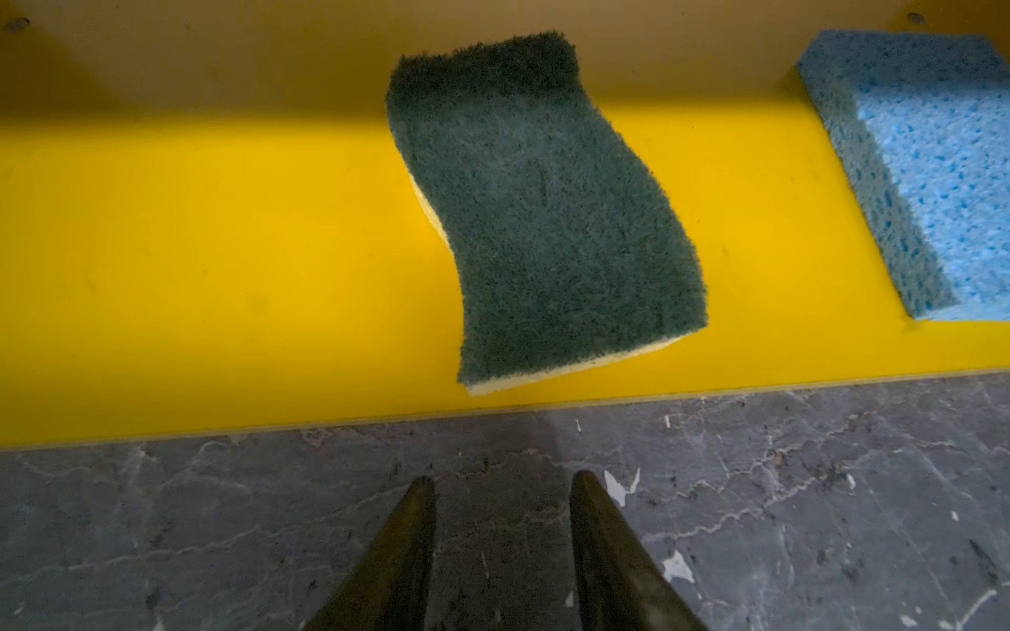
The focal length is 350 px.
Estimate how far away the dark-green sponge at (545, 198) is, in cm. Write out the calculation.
Real span ≈ 6.3 cm
Opposite edges: (438, 228), (648, 171)
Span in pixels = √((648 − 438)² + (228 − 171)²) = 218 px
Distance from the camera = focal length × real span ÷ span in pixels = 350 × 6.3 ÷ 218 = 10.1 cm
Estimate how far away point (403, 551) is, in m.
0.070
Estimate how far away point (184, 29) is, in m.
0.154
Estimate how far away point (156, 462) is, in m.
0.105
